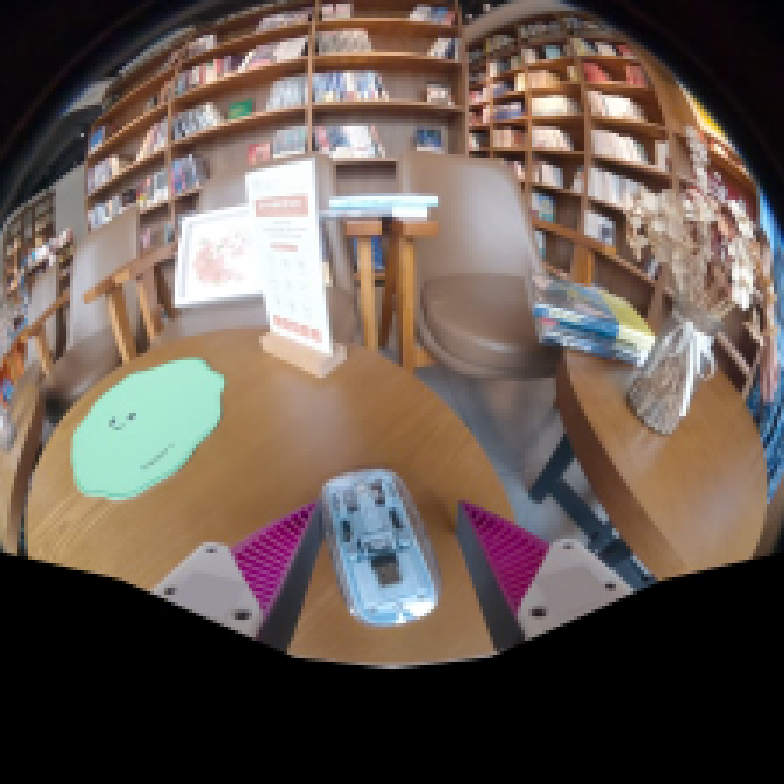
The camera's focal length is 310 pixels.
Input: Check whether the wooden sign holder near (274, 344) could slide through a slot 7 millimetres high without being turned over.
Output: No
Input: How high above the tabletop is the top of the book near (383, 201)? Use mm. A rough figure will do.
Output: It reaches 148 millimetres.
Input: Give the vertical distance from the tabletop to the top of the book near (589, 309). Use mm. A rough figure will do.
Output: It reaches 51 millimetres.
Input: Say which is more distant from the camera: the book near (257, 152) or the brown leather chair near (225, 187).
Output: The book lies farther out.
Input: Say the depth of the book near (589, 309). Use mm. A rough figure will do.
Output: It's roughly 380 millimetres from the lens.
